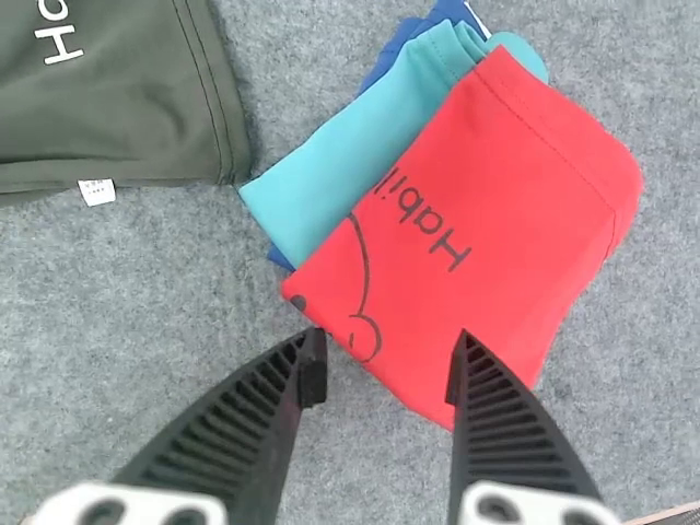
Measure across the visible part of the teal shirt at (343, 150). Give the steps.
Actual size ≈ 14.5 cm
Endpoints: (266, 231), (464, 23)
Size in pixels = √((464 − 266)² + (231 − 23)²) = 287 px
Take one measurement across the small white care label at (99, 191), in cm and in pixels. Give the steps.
Actual size ≈ 1.7 cm
Endpoints: (82, 193), (115, 191)
Size in pixels = √((115 − 82)² + (193 − 191)²) = 33 px
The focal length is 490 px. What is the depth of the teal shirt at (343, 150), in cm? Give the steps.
Distance from the camera = focal length × actual size / size in pixels = 490 × 14.5 / 287 = 24.8 cm
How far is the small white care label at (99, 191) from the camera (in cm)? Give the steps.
Distance from the camera = focal length × actual size / size in pixels = 490 × 1.7 / 33 = 25.2 cm
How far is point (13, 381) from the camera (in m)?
0.257
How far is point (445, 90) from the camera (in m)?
0.257
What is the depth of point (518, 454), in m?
0.087
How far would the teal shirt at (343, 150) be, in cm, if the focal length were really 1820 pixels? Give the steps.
Distance from the camera = focal length × actual size / size in pixels = 1820 × 14.5 / 287 = 92.0 cm
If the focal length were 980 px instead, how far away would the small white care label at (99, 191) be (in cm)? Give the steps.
Distance from the camera = focal length × actual size / size in pixels = 980 × 1.7 / 33 = 50.5 cm
